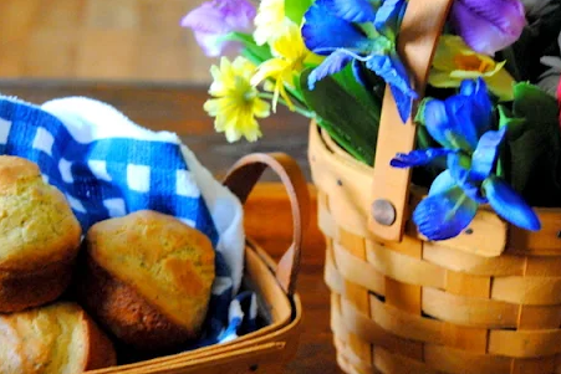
| measured depth of the checkered napkin (cm) | 72 |
